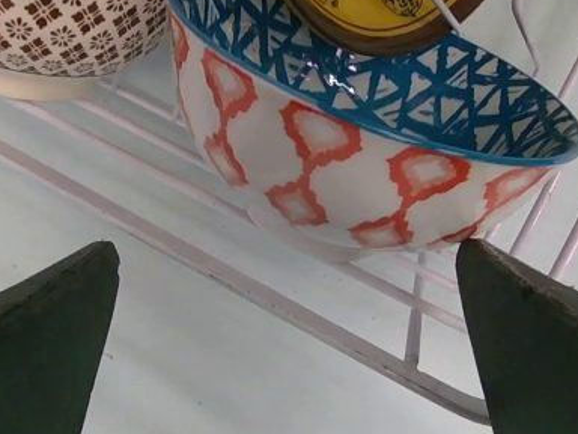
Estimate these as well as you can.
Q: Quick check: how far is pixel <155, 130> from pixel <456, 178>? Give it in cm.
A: 17.6 cm
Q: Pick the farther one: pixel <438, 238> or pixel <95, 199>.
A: pixel <95, 199>
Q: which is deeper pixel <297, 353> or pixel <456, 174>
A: pixel <297, 353>
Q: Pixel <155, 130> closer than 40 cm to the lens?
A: yep
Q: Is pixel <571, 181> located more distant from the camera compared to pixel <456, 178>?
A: yep
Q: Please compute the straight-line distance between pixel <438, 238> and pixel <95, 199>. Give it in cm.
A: 18.7 cm
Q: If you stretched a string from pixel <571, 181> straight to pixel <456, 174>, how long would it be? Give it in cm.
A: 13.6 cm
